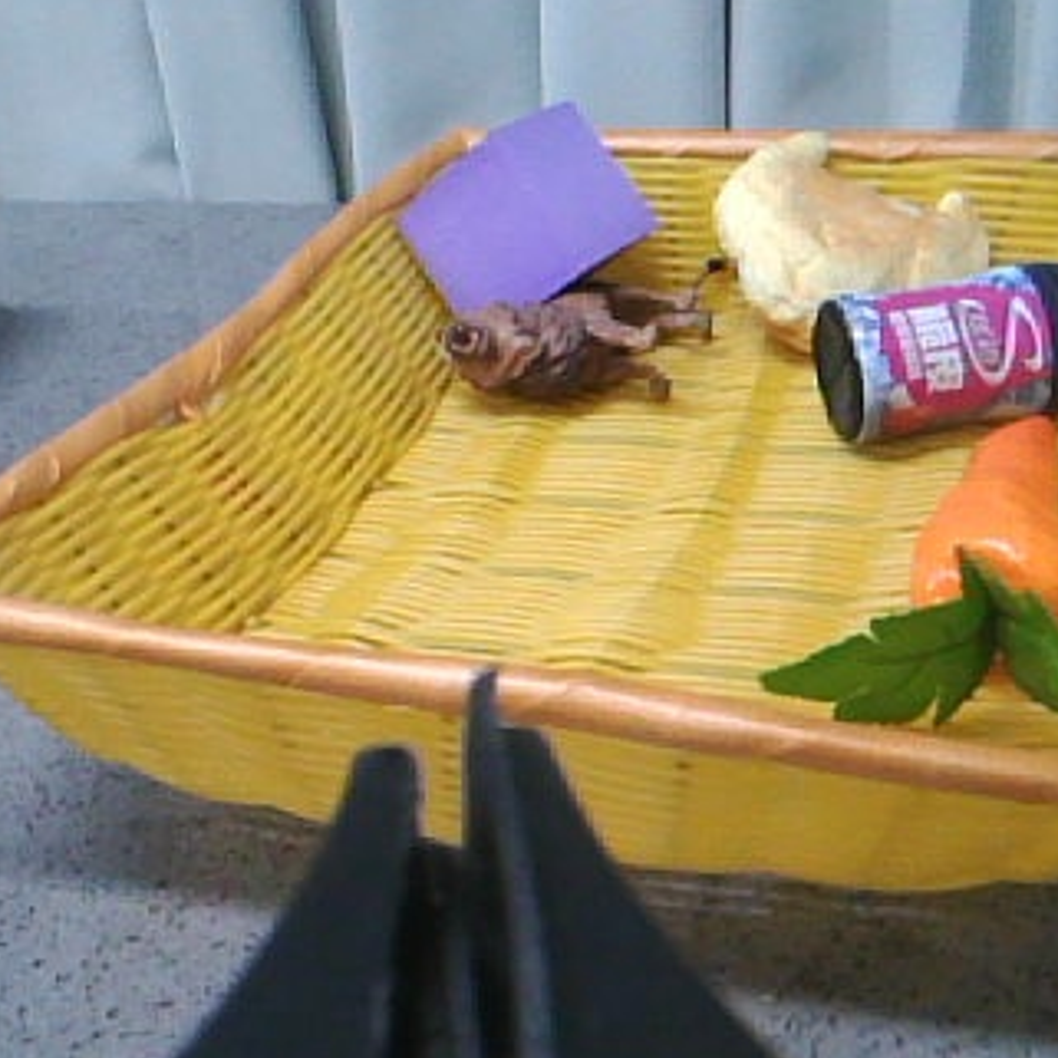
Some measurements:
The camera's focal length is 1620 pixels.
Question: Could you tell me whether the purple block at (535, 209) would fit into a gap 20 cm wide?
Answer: Yes

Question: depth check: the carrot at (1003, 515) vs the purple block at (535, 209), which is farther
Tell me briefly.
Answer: The purple block is further away.

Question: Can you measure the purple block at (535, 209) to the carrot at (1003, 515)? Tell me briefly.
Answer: approx 23.1 cm

